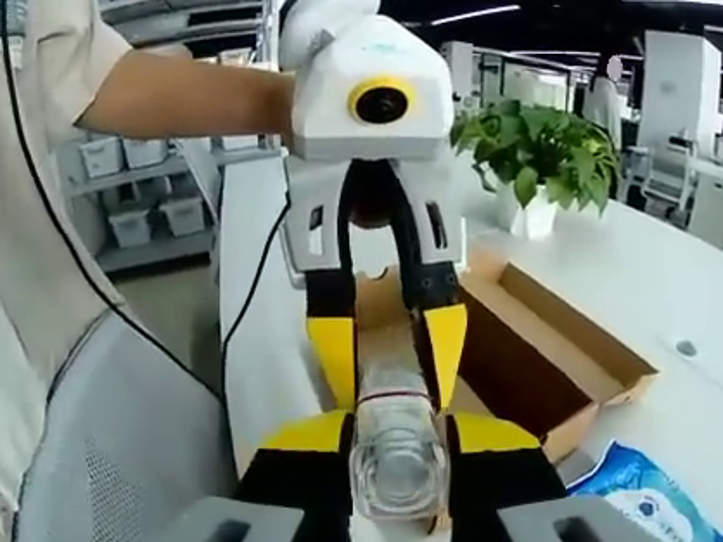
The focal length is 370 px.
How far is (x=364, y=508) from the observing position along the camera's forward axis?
0.085m

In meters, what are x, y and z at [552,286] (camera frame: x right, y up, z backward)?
(0.326, -0.029, -0.564)

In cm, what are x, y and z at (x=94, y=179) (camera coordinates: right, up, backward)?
(-181.2, 57.6, -190.4)

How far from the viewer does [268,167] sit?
1.477 m

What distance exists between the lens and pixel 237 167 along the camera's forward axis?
153.9cm

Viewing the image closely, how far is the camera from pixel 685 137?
10.443 ft

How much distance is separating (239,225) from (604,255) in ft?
2.798

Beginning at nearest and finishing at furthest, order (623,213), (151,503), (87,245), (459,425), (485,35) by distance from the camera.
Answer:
(459,425)
(151,503)
(623,213)
(87,245)
(485,35)

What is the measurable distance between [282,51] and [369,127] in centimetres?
5.8

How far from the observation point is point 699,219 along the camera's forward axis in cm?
195.2

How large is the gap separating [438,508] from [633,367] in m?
0.390

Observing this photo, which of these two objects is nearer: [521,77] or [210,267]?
[210,267]

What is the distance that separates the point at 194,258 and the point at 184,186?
59.0 centimetres

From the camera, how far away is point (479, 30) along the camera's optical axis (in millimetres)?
5088

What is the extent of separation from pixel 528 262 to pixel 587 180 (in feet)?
0.679

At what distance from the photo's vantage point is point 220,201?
1.251m

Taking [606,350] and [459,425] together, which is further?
[606,350]

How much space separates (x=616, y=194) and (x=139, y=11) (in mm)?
4407

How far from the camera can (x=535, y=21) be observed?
173.68 inches

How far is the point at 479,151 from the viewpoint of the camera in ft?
2.272

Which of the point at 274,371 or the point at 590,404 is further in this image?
the point at 274,371

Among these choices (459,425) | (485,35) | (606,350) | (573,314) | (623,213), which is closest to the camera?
(459,425)

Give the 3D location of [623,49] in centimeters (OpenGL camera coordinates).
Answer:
(398.9, 345.7, -377.8)
